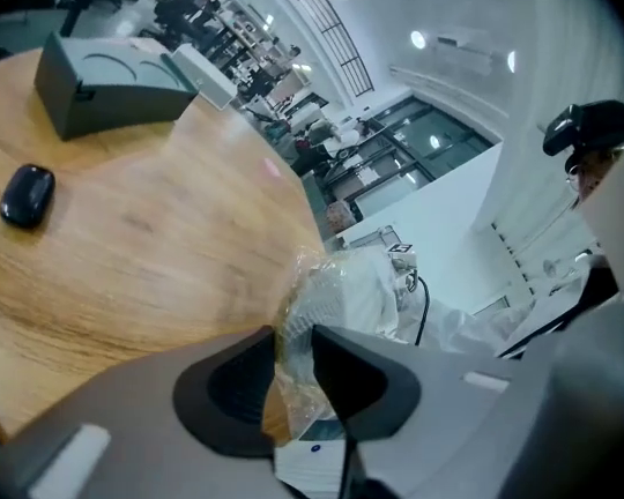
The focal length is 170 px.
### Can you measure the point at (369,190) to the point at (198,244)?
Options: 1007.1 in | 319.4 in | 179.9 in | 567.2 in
179.9 in

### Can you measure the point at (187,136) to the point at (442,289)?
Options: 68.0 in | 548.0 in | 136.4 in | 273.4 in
136.4 in

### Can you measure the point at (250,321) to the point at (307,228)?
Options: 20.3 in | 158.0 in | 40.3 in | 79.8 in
20.3 in

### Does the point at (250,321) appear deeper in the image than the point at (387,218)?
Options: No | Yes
No

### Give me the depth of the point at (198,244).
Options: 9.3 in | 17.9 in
9.3 in

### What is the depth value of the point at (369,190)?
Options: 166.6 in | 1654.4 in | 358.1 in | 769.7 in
166.6 in

